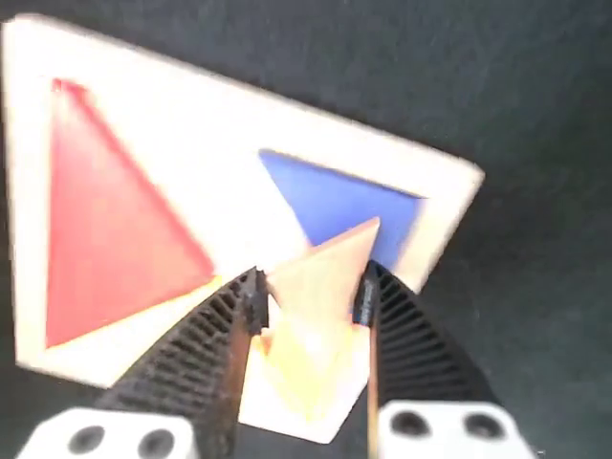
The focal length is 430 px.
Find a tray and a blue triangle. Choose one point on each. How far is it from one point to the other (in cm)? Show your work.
Tray: pixel (191, 124), depth ≈ 11.9 cm
Blue triangle: pixel (339, 196), depth ≈ 12.3 cm
Offset in the image plane ≈ 4.5 cm
Depth offset = 12.3 - 11.9 = 0.4 cm
Distance = √(offset in the image plane² + depth offset²) = √(4.5² + 0.4²) = 4.5 cm
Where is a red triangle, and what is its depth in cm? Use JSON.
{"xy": [105, 229], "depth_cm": 13.2}
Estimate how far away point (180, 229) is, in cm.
13.2
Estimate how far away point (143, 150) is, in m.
0.123
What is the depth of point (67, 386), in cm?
17.0
